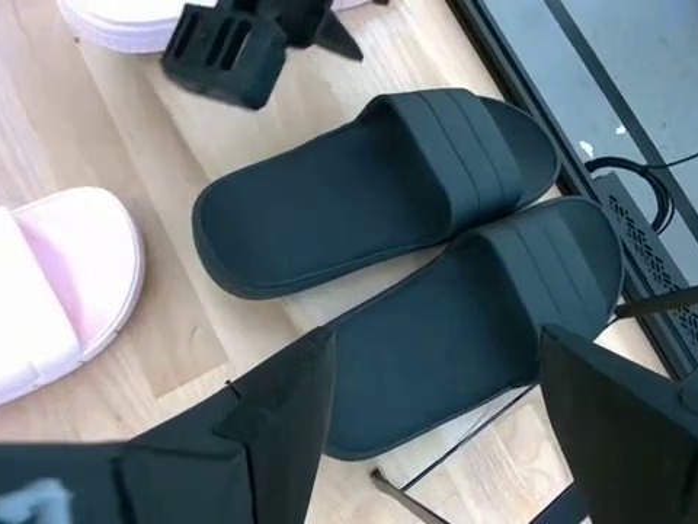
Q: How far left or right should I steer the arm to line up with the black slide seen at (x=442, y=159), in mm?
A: right by 20 mm
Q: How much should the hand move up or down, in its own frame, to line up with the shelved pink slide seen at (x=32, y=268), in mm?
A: down by 34 mm
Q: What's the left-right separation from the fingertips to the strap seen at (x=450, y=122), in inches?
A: right by 1.0 in
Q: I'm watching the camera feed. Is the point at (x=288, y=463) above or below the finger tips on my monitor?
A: below
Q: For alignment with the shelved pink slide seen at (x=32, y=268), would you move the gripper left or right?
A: left
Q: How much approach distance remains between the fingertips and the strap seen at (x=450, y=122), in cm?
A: about 19.5 cm
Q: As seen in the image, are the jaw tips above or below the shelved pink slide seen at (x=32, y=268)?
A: below
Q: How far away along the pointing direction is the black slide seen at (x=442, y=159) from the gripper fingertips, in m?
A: about 0.176 m
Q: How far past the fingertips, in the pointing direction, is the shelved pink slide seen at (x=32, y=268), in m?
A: about 0.138 m
